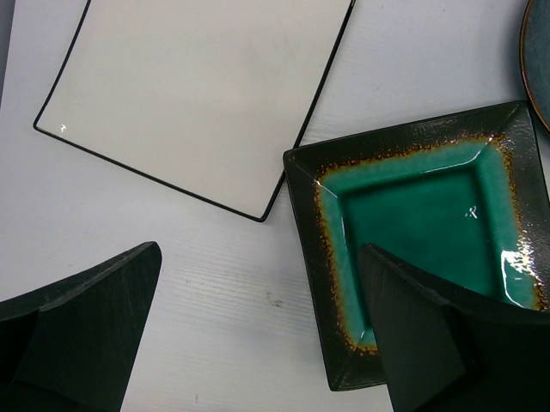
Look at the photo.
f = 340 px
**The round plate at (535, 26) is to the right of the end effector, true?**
yes

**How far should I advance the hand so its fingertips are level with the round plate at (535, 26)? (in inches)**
Roughly 8.0 inches.

